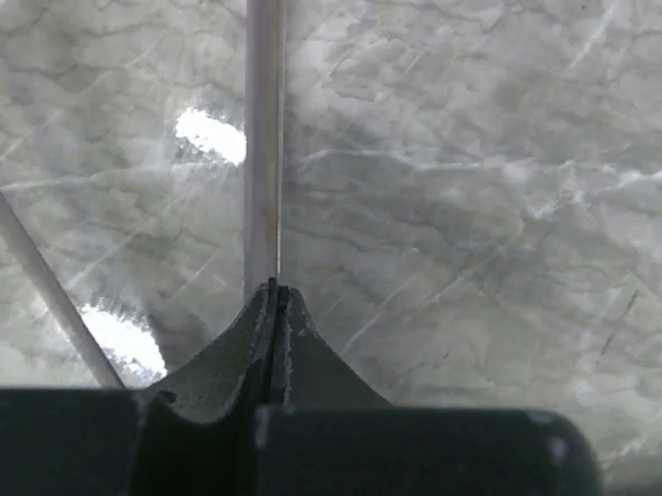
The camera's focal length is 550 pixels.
Where along the depth axis is point (305, 397), counting from the camera? In inches, please. Just the number.
3

I'm wondering how far point (268, 95) is from point (3, 38). In inches, please. Just the number.
3

What depth does the camera see point (520, 213) at? In inches, please. Just the number.
7

